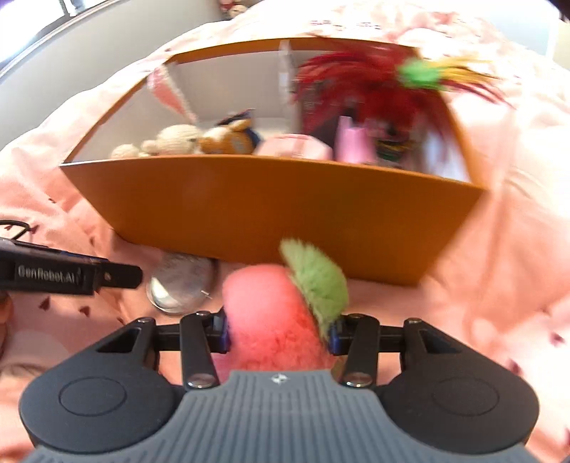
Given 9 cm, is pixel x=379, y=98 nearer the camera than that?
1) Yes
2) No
2

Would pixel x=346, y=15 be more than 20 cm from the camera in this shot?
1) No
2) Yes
2

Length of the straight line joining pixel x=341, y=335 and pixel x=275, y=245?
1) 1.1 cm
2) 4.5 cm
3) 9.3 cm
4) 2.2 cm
3

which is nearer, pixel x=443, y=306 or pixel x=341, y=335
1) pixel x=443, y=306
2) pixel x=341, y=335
2

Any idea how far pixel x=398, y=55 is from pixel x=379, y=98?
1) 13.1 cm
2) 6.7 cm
2

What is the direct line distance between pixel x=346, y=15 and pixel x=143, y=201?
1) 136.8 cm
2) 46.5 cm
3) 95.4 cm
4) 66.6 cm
4

